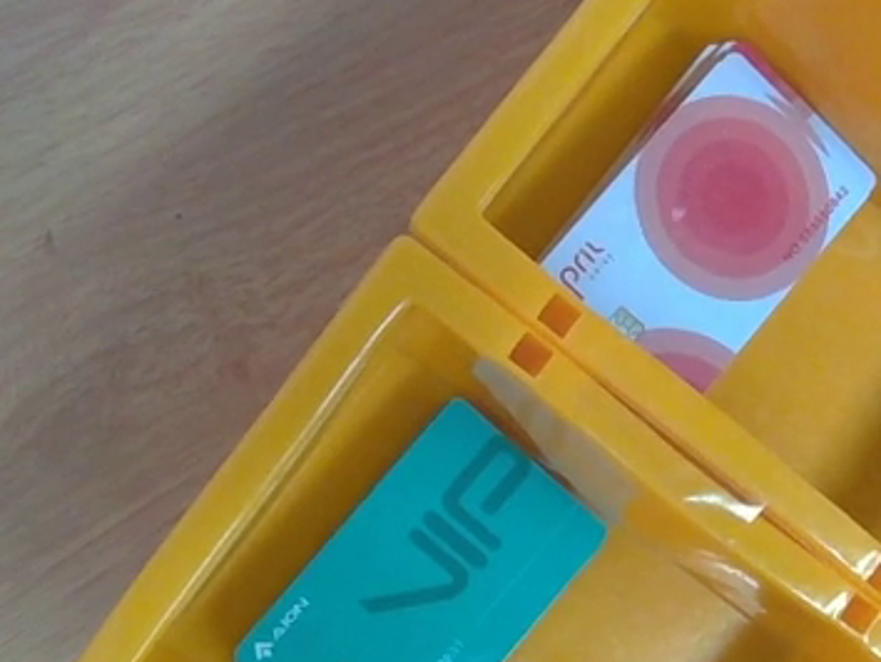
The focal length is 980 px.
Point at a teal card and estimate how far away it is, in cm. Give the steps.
Position in the image: (446, 566)
Endpoints: (341, 526), (504, 661)
Size in pixels = √((504 - 341)² + (661 - 526)²) = 212 px
Real size ≈ 5.4 cm
Depth = focal length · real size / size in pixels = 980 · 5.4 / 212 = 25.0 cm
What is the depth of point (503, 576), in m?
0.250
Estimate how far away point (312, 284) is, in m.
0.262
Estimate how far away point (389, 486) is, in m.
0.244
